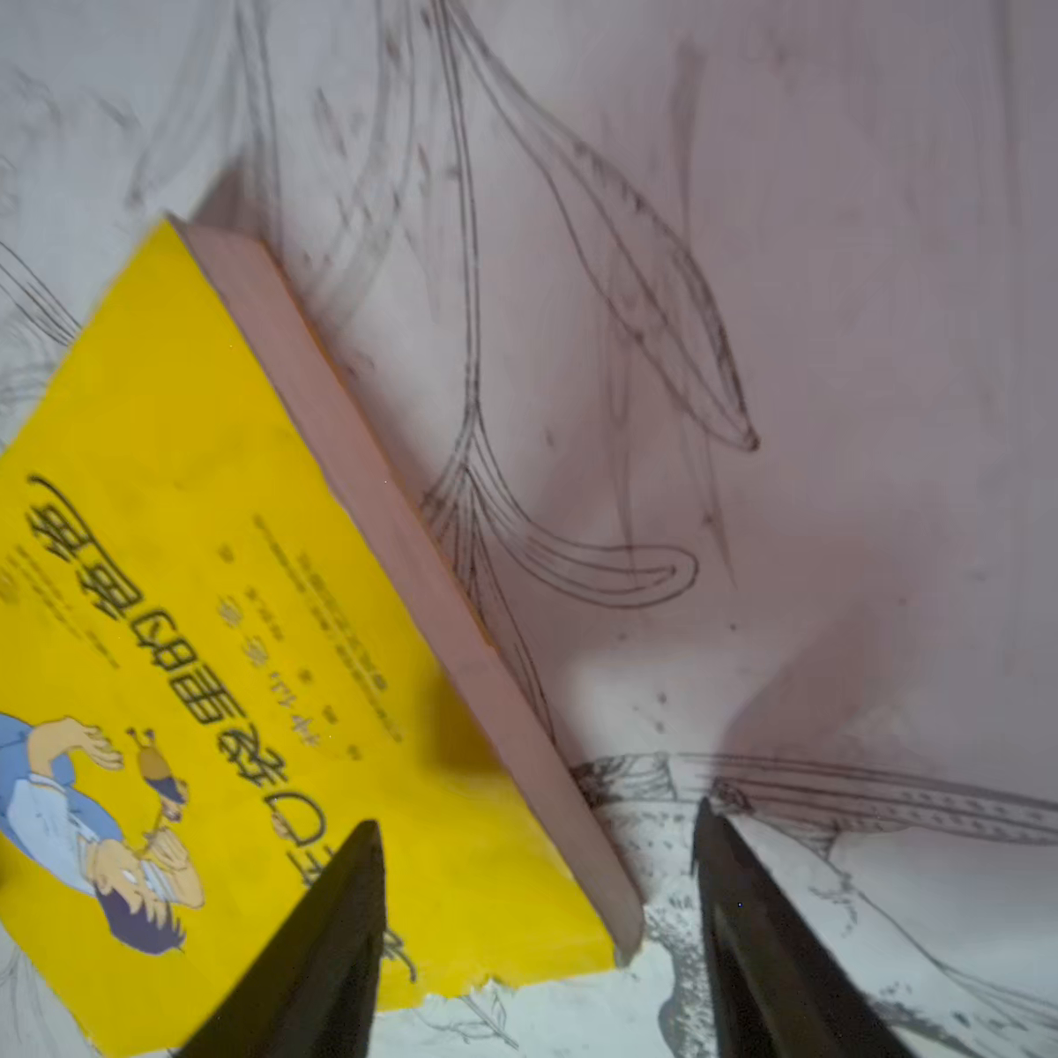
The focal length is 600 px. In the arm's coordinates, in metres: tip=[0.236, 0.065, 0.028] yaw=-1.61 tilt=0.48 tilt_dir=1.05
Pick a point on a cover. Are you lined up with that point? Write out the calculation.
Cover: at (219, 642)
Spot straight below the gripper: (558, 805)
Gap right in the image: about -0.072 m
Gap up in the image: about 0.019 m
Image right, in the arm's axes = (cos(yaw), sin(yaw)) = (cos(-1.61), sin(-1.61)) = (-0.039, -0.999)
Image up, in the arm's axes = (-sin(yaw), cos(yaw)) = (0.999, -0.039)
Move = gap right * image right + gap up * image up = -0.072 * (-0.039, -0.999) + 0.019 * (0.999, -0.039) = (0.022, 0.071) m
Goal = tip + move = (0.236, 0.065) + (0.022, 0.071) = (0.258, 0.136) m
Distance to move = sqrt(0.022^2 + 0.071^2) = 0.074 m
Lined up (within 0.02 m)? 0.074 >= 0.02, so no
